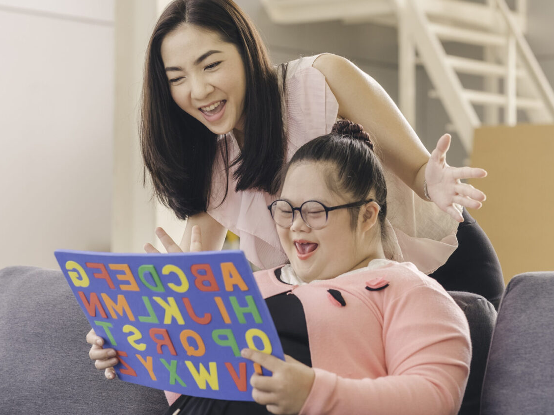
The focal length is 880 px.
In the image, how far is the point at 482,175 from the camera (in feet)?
4.83

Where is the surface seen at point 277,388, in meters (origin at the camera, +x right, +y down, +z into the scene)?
(0.00, 0.25, 1.19)

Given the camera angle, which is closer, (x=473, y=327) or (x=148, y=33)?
(x=473, y=327)

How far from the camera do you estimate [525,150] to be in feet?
16.8

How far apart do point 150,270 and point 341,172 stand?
41 cm

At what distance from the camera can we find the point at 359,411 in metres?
1.24

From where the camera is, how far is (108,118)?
16.7ft

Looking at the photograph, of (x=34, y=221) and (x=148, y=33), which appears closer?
(x=148, y=33)

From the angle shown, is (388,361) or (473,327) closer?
(388,361)

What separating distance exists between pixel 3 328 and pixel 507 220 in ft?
11.9

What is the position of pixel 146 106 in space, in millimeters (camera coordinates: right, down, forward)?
(-280, -216, 1889)

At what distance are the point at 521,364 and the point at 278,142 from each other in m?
0.66

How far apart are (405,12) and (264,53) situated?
3990 mm

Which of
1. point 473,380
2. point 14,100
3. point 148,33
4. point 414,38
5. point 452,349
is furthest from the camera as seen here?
point 414,38

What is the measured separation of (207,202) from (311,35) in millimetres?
4665

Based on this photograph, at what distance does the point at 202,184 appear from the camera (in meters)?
1.94

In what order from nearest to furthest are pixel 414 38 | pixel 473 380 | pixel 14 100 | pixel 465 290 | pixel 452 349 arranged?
1. pixel 452 349
2. pixel 473 380
3. pixel 465 290
4. pixel 14 100
5. pixel 414 38

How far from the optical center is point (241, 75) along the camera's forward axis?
5.94 ft

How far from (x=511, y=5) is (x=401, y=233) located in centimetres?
530

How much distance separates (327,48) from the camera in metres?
6.56

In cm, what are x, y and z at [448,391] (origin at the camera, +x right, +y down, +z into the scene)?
(25, 27, 129)

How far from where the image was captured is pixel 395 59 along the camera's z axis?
22.9 ft

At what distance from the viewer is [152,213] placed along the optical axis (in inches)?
131
